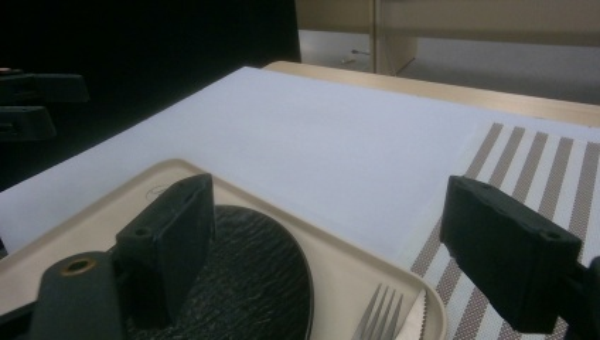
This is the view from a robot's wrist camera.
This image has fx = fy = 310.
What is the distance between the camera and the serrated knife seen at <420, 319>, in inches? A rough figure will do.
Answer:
8 inches
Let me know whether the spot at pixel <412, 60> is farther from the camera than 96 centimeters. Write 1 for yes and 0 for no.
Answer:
1
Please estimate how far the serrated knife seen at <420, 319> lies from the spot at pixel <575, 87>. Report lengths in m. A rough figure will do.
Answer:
2.23 meters
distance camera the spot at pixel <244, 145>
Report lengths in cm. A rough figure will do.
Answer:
43 centimeters
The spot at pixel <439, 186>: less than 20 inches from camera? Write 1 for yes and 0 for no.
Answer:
1
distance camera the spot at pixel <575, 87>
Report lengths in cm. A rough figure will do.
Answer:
176 centimeters
